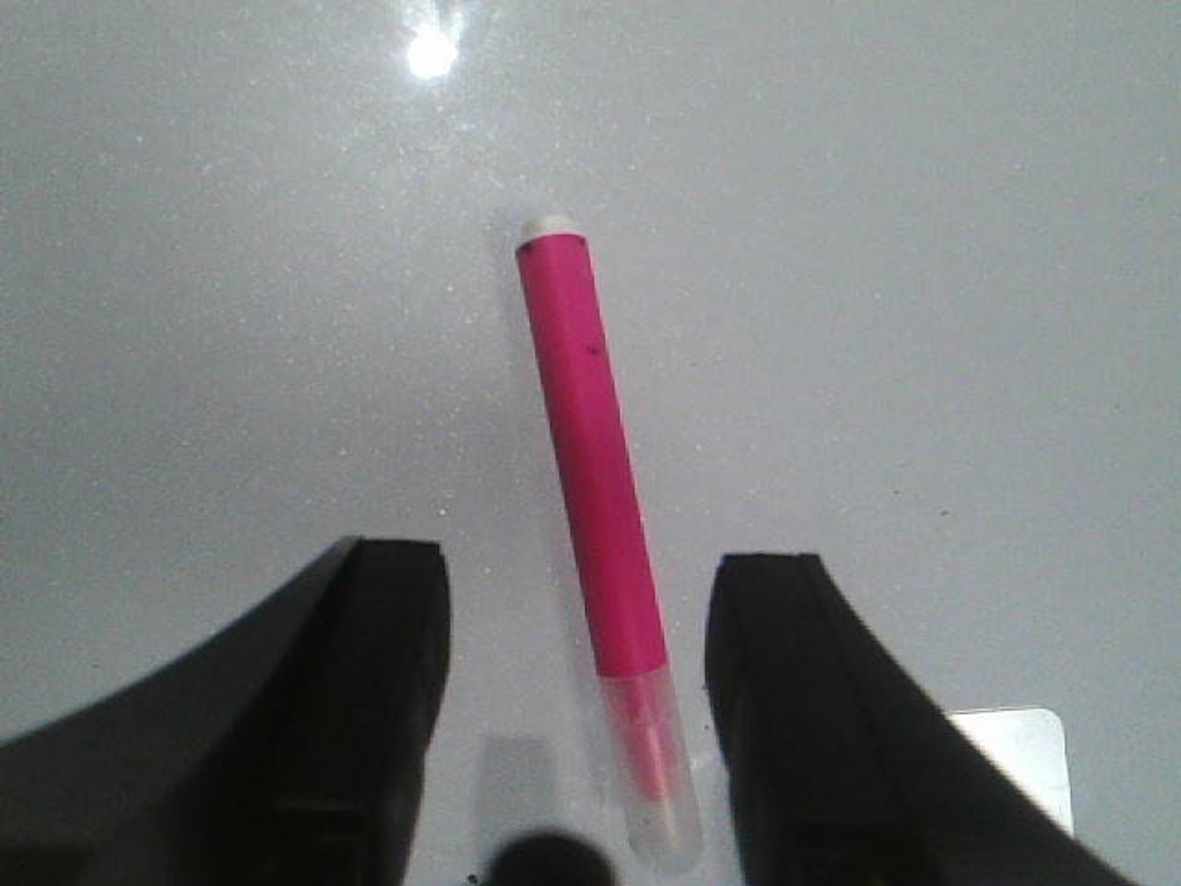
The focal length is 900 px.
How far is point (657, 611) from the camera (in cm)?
19.0
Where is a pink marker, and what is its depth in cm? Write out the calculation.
Location: (550, 257)
Endpoints: (573, 551), (642, 537)
Span in the image = sqrt((642 - 573)^2 + (551 - 537)^2) = 70 px
Physical span ≈ 1.5 cm
Depth = focal length * physical span / span in the image = 900 * 1.5 / 70 = 19.3 cm
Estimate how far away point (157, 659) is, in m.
0.193
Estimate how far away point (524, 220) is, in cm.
20.5
